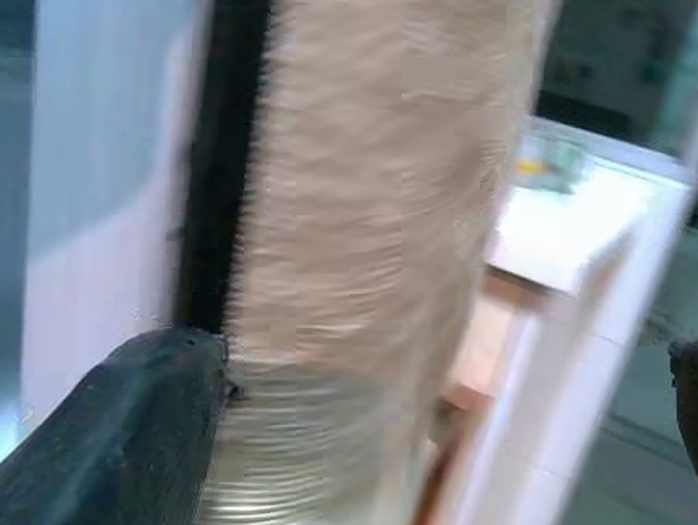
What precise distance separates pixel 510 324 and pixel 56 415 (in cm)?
62.0

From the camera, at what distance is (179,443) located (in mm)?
80

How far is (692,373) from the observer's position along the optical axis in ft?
0.288

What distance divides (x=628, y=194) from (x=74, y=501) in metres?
1.021

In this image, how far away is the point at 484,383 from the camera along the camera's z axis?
2.200 feet

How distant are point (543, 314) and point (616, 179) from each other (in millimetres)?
362

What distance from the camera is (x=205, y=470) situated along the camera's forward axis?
0.094 metres

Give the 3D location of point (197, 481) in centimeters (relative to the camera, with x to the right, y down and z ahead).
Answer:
(-2.0, 2.9, 8.8)

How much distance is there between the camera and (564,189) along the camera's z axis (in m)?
0.982

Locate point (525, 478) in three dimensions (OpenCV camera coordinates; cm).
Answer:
(28.5, 34.8, 103.7)

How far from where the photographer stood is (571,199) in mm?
962

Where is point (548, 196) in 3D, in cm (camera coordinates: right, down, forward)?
(28.9, -9.5, 93.9)

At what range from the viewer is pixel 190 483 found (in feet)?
0.279

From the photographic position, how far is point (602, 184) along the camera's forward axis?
98.1 cm

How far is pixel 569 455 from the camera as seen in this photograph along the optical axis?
3.369 feet
